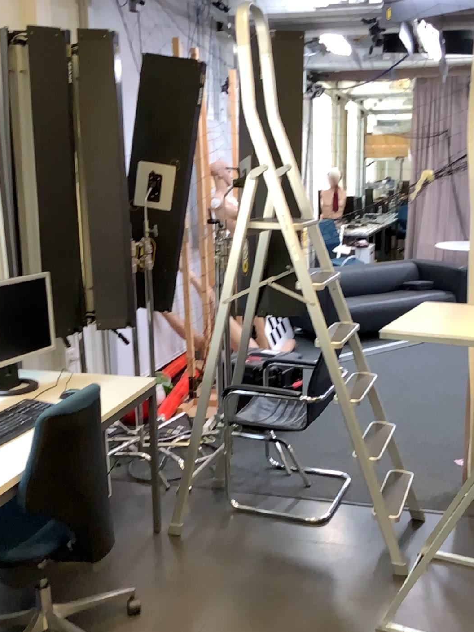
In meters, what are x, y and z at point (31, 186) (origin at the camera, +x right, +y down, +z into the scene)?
(-0.95, -0.60, 3.36)

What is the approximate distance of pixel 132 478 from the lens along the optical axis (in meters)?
3.90

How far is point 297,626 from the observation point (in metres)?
2.55

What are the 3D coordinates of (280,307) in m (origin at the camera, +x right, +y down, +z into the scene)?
(0.21, -0.04, 3.50)

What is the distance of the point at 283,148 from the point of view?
300 cm

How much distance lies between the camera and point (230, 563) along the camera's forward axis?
9.80ft

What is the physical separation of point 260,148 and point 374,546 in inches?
70.1

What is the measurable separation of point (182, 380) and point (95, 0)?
2363 millimetres

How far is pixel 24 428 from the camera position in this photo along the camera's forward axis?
251 centimetres

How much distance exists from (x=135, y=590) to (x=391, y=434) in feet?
4.06

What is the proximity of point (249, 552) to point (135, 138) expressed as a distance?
2.08 metres

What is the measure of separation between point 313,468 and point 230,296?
1352 mm

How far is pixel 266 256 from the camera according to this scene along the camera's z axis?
3345 millimetres

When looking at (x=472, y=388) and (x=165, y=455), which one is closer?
(x=472, y=388)

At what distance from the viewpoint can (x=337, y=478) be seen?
3.82 metres

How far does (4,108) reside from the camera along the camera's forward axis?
11.0 ft

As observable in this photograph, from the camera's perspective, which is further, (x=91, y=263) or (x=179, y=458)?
(x=179, y=458)

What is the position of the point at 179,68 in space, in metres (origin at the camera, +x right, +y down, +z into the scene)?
(-0.30, -1.28, 3.74)

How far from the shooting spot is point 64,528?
237 centimetres

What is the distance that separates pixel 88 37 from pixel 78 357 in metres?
1.58
